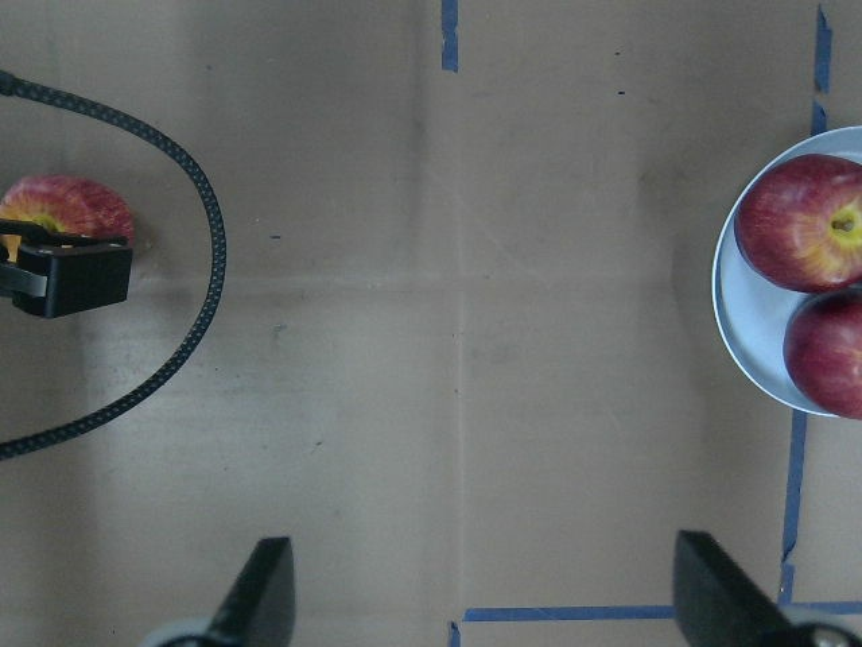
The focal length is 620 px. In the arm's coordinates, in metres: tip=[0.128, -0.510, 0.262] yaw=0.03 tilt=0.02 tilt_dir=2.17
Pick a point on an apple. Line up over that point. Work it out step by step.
Apple: pixel (798, 223)
Spot straight below the gripper: (456, 379)
Error right in the image ≈ 0.186 m
Error up in the image ≈ 0.094 m
Image right, in the arm's axes = (cos(yaw), sin(yaw)) = (cos(0.03), sin(0.03)) = (1.000, 0.030)
Image up, in the arm's axes = (-sin(yaw), cos(yaw)) = (-0.030, 1.000)
Move = error right × image right + error up × image up = 0.186 × (1.000, 0.030) + 0.094 × (-0.030, 1.000) = (0.183, 0.100) m
Target = tip + move = (0.128, -0.510) + (0.183, 0.100) = (0.311, -0.410) m
Distance to move = √(0.183² + 0.100²) = 0.209 m
Lined up before the move (within 0.02 m)? 0.209 ≥ 0.02, so no
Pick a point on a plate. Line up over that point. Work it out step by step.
Plate: pixel (756, 309)
Spot straight below the gripper: (456, 379)
Error right in the image ≈ 0.195 m
Error up in the image ≈ 0.044 m
Image right, in the arm's axes = (cos(yaw), sin(yaw)) = (cos(0.03), sin(0.03)) = (1.000, 0.030)
Image up, in the arm's axes = (-sin(yaw), cos(yaw)) = (-0.030, 1.000)
Move = error right × image right + error up × image up = 0.195 × (1.000, 0.030) + 0.044 × (-0.030, 1.000) = (0.194, 0.050) m
Target = tip + move = (0.128, -0.510) + (0.194, 0.050) = (0.322, -0.460) m
Distance to move = √(0.194² + 0.050²) = 0.200 m
Lined up before the move (within 0.02 m)? 0.200 ≥ 0.02, so no
